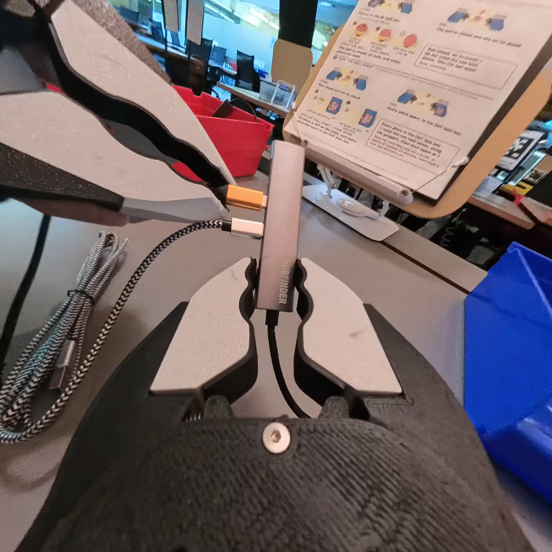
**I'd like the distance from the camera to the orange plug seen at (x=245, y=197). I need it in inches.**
~5.2 in.

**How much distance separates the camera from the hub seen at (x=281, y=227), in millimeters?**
~133 mm.

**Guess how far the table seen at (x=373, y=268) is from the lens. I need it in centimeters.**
~36.5 cm.

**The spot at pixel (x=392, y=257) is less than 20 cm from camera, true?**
No.

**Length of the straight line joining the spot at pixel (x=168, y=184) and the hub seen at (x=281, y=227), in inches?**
~2.4 in.

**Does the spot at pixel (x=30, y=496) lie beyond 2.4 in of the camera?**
Yes.

